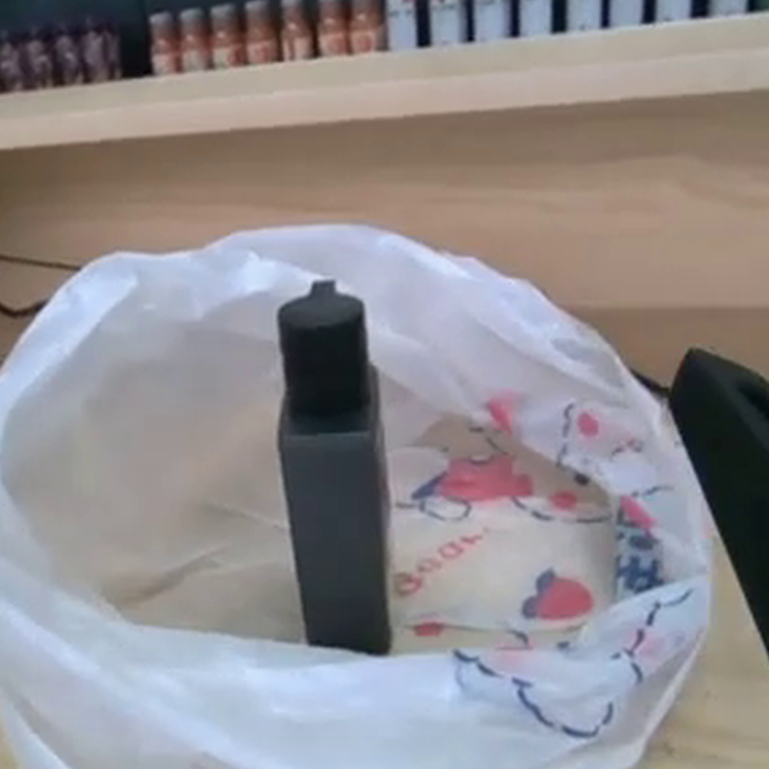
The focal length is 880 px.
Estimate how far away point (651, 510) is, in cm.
35.1
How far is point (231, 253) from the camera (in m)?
0.410
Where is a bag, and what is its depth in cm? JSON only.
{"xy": [223, 743], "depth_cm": 27.5}
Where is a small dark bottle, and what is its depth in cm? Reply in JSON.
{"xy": [331, 415], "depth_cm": 31.9}
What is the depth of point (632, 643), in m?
0.293
